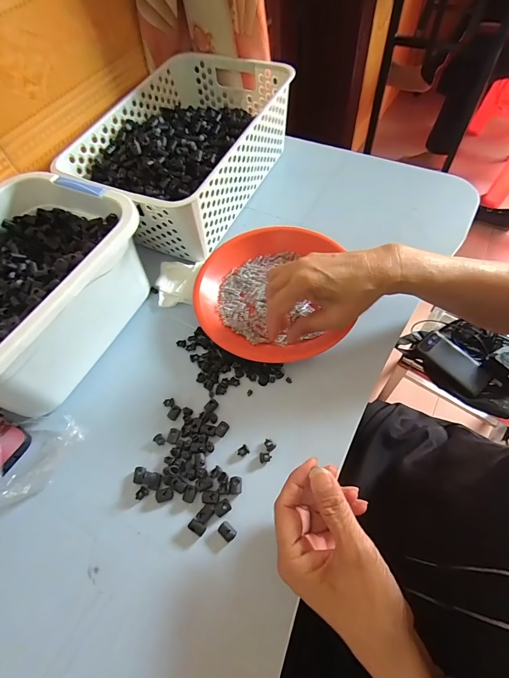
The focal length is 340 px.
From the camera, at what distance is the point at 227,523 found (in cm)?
29.7

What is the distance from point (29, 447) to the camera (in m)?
0.345

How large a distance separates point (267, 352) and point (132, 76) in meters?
0.445

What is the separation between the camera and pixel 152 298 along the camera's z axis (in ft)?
1.451

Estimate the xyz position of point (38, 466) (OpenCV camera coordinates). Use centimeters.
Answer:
(-20.8, 12.2, 32.5)

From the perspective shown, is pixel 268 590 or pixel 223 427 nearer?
pixel 268 590

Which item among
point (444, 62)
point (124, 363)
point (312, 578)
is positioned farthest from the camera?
point (444, 62)

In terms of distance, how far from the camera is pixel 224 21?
1.570ft

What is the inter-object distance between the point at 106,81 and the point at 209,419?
0.461 m

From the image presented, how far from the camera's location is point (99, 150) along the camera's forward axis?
45.6cm

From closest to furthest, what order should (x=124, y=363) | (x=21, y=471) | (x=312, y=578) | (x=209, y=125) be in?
1. (x=312, y=578)
2. (x=21, y=471)
3. (x=124, y=363)
4. (x=209, y=125)

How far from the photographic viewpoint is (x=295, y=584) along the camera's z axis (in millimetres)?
233

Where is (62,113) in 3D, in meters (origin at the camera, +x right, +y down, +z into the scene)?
(-0.237, -0.280, 0.419)

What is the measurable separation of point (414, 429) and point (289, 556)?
0.326 metres

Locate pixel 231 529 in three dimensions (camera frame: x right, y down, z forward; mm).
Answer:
(-20, 166, 295)

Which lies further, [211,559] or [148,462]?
[148,462]

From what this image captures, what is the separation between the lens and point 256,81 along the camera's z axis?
0.496 m

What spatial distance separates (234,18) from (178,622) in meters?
0.703

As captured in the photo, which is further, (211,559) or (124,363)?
(124,363)

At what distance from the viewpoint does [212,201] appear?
40.5 centimetres

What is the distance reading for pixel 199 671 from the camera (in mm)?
255

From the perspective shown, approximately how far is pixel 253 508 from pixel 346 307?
0.205 metres

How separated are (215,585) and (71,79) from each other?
22.55 inches
